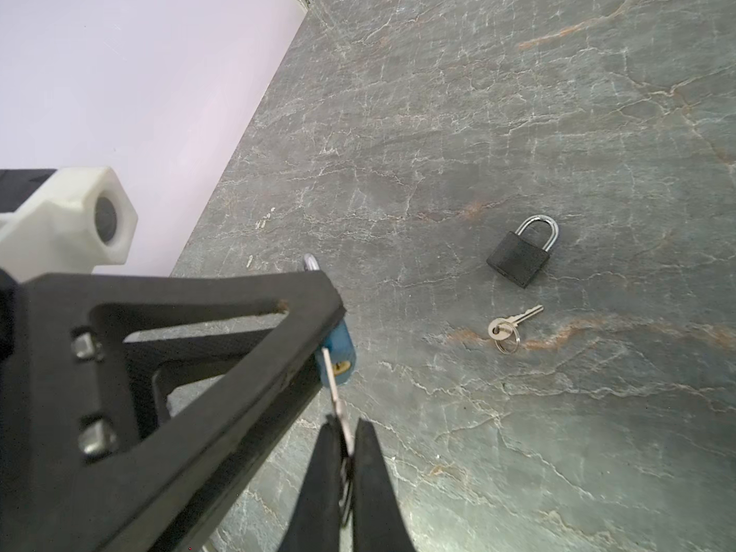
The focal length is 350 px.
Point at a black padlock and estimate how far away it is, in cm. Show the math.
Position in the image: (517, 259)
Endpoints: (505, 275), (549, 217)
Span in pixels = sqrt((549 - 505)^2 + (275 - 217)^2) = 73 px
True span: about 5.4 cm
Depth = focal length * true span / span in pixels = 350 * 5.4 / 73 = 25.9 cm
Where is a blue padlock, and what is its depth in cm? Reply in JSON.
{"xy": [339, 346], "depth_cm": 10.5}
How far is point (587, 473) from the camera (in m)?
0.20
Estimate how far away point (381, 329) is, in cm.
30.5
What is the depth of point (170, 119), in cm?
54.0
